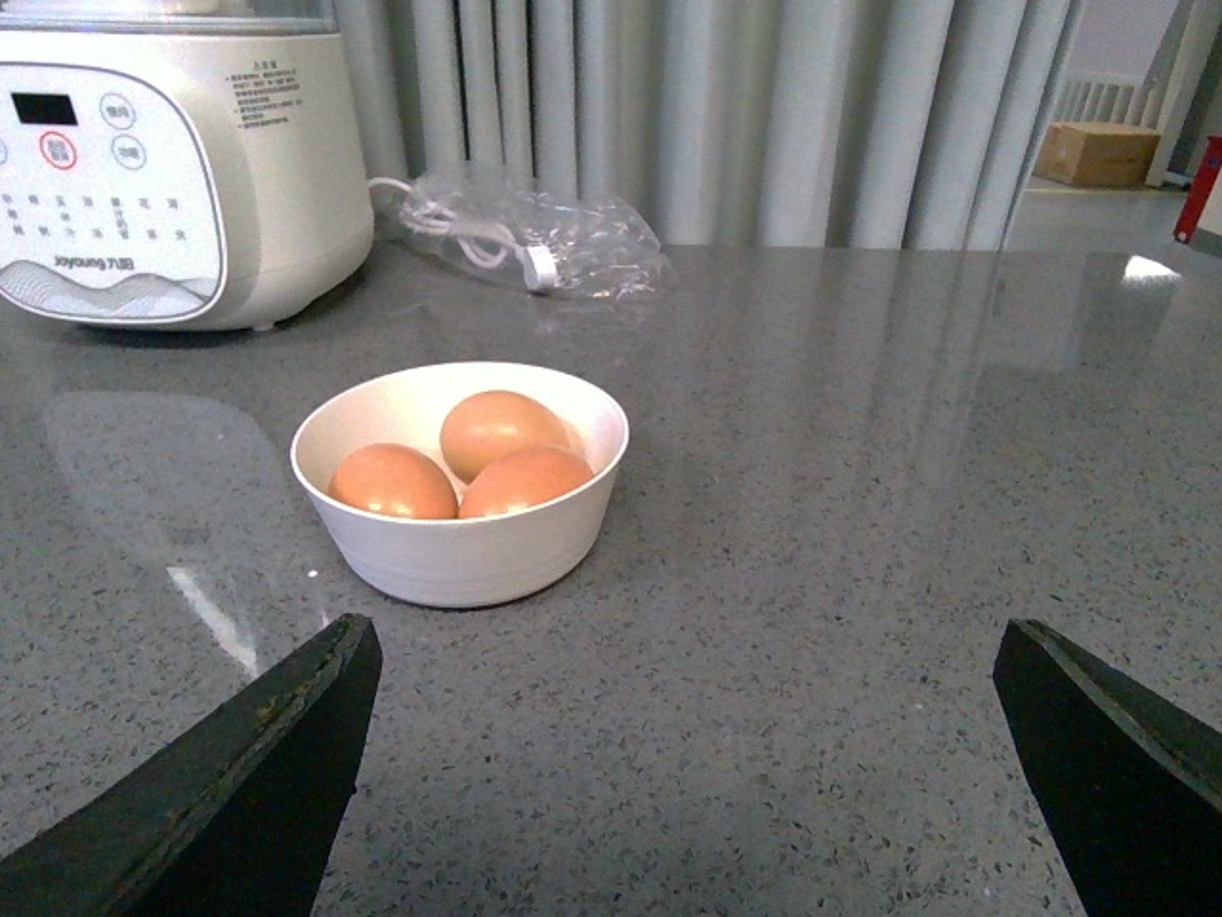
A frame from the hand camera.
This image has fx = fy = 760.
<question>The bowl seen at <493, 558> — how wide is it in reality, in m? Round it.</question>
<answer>0.10 meters.</answer>
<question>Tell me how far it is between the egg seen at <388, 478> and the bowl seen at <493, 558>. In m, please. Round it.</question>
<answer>0.05 meters.</answer>
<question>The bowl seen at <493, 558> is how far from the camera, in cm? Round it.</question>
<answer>24 centimeters.</answer>
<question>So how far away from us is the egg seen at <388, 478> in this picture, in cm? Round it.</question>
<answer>25 centimeters.</answer>
